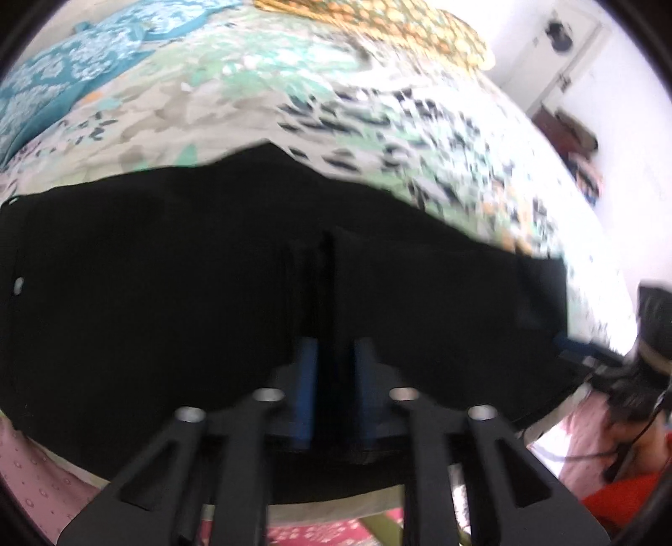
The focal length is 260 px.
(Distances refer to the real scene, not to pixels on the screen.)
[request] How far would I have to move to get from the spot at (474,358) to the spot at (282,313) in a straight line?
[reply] approx. 0.129 m
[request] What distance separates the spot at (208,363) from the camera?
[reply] approx. 0.121 m
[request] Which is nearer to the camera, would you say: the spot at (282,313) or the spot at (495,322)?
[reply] the spot at (282,313)
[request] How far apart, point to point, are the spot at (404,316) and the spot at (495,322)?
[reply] approx. 0.084 m
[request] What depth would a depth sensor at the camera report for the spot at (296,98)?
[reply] approx. 0.296 m
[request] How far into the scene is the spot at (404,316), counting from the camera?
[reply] approx. 0.150 m
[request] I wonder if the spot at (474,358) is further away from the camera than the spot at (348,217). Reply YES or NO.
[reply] NO
